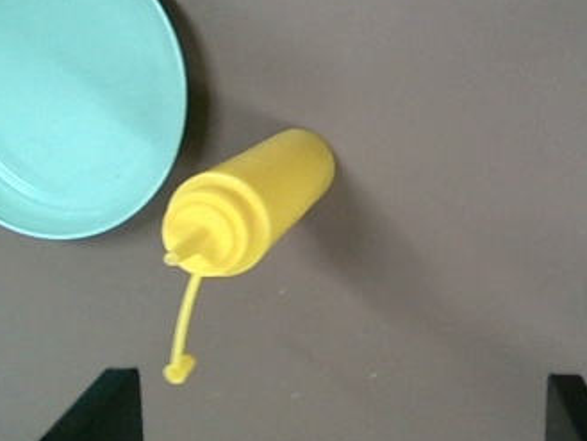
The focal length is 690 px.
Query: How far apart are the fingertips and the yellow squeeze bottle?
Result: approx 146 mm
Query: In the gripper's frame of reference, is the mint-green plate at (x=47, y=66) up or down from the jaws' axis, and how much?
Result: Roughly 72 mm up.
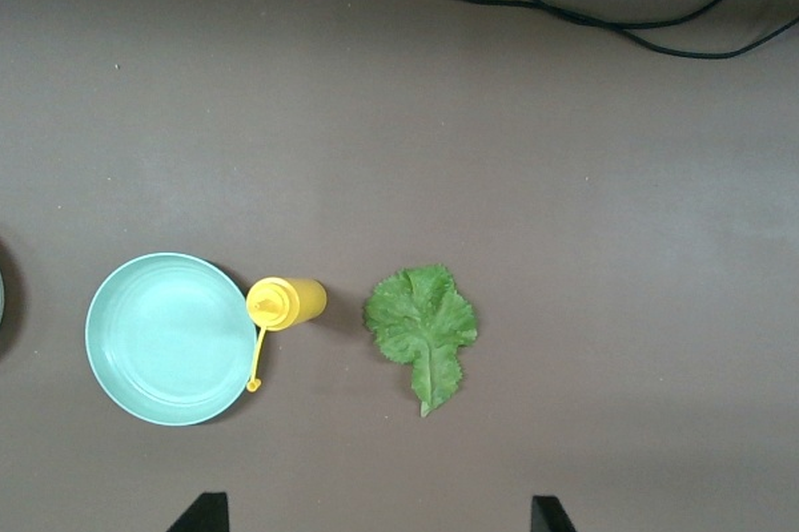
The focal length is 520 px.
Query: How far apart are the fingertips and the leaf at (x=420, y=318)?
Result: approx 423 mm
